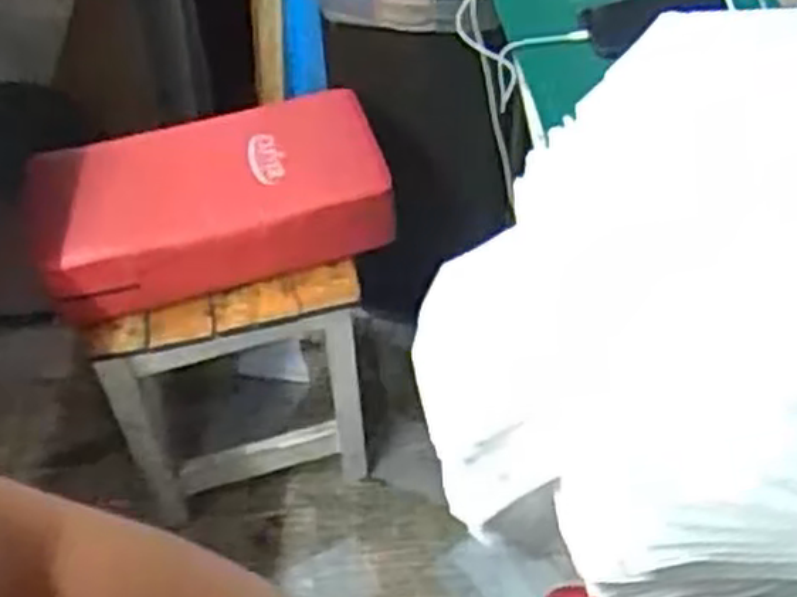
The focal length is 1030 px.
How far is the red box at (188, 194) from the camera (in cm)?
121.0
